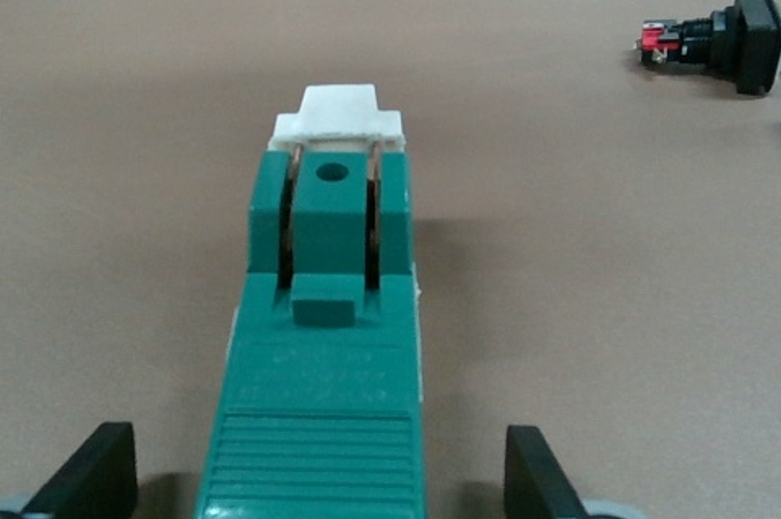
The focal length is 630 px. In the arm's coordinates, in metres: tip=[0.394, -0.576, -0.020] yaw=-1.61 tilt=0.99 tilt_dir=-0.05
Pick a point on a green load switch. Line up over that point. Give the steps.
Green load switch: at (322, 398)
Where the gripper would land: (321, 463)
Offset right in the picture: about 0.002 m
Offset up in the picture: about -0.009 m, after correcting for the viewing angle (in raw pixels, the point is above the landing spot)
Picture right, in the arm's axes = (cos(yaw), sin(yaw)) = (cos(-1.61), sin(-1.61)) = (-0.039, -0.999)
Picture up, in the arm's axes = (-sin(yaw), cos(yaw)) = (0.999, -0.039)
Move = offset right * picture right + offset up * picture up = 0.002 * (-0.039, -0.999) + (-0.009) * (0.999, -0.039) = (-0.009, -0.002) m
Target = tip + move = (0.394, -0.576) + (-0.009, -0.002) = (0.385, -0.578) m
Length of the move = sqrt((-0.009)^2 + (-0.002)^2) = 0.009 m
Lined up before the move (within 0.02 m)? 0.009 < 0.02, so yes
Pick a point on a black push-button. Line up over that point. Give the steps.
Black push-button: at (720, 42)
Where the gripper would land: (321, 463)
Offset right in the picture: about 0.187 m
Offset up in the picture: about 0.200 m
Picture right, in the arm's axes = (cos(yaw), sin(yaw)) = (cos(-1.61), sin(-1.61)) = (-0.039, -0.999)
Picture up, in the arm's axes = (-sin(yaw), cos(yaw)) = (0.999, -0.039)
Move = offset right * picture right + offset up * picture up = 0.187 * (-0.039, -0.999) + 0.200 * (0.999, -0.039) = (0.193, -0.195) m
Target = tip + move = (0.394, -0.576) + (0.193, -0.195) = (0.587, -0.771) m
Length of the move = sqrt(0.193^2 + (-0.195)^2) = 0.274 m
Lined up before the move (within 0.02 m)? 0.274 >= 0.02, so no
